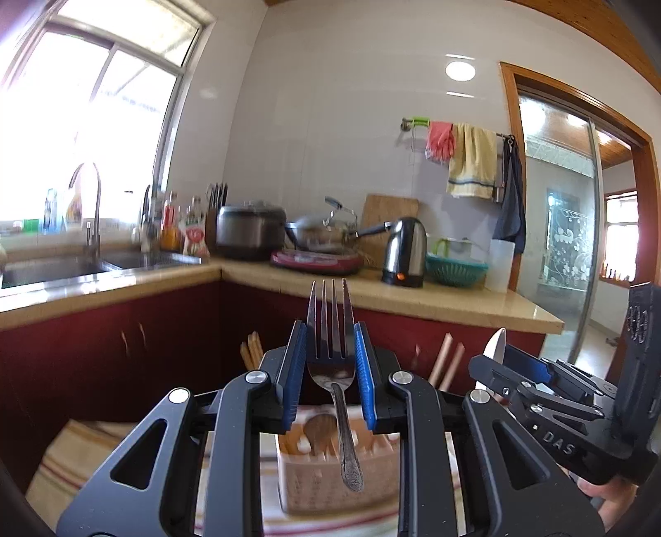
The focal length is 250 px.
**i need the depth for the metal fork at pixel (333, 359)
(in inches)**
Maybe 4.2 inches.

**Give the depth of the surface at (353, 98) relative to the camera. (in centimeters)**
Around 117.1 centimeters.

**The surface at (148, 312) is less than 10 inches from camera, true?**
no

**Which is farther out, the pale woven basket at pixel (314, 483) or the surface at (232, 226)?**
I'd go with the surface at (232, 226).

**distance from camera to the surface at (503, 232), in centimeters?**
Roughly 92.3 centimeters.

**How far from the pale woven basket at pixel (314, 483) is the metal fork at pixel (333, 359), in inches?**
I'd say 7.9 inches.

